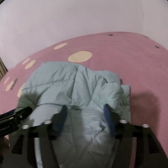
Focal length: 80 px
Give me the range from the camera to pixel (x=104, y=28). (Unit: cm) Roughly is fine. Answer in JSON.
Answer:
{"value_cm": 57}
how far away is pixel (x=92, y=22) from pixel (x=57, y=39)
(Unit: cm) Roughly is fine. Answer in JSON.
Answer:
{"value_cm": 36}
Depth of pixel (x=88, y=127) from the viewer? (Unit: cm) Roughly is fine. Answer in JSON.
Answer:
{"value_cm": 10}
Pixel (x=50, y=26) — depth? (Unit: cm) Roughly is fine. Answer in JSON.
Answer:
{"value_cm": 53}
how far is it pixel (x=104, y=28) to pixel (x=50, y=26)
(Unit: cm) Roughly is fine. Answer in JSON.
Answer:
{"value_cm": 49}
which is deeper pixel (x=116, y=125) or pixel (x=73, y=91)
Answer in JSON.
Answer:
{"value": "pixel (x=73, y=91)"}
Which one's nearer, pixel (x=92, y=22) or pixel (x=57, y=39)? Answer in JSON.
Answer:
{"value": "pixel (x=92, y=22)"}
